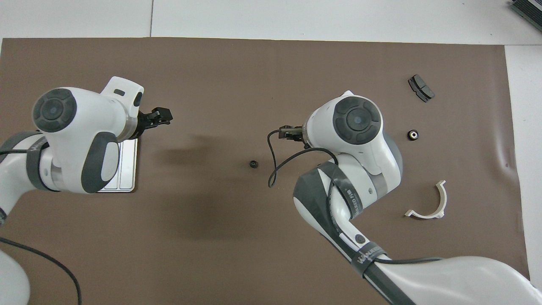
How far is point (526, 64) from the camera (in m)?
0.925
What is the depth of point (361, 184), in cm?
44.2
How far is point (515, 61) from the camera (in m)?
0.927
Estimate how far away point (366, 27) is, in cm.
94.3
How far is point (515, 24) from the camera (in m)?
0.948
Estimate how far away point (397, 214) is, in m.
0.856
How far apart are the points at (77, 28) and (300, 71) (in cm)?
72.9
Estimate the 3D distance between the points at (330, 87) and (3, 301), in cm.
84.8
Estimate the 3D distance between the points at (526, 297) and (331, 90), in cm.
69.4
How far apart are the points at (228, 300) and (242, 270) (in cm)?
9.0
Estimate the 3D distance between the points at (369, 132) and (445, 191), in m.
0.597
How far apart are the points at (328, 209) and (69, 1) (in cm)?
108.1
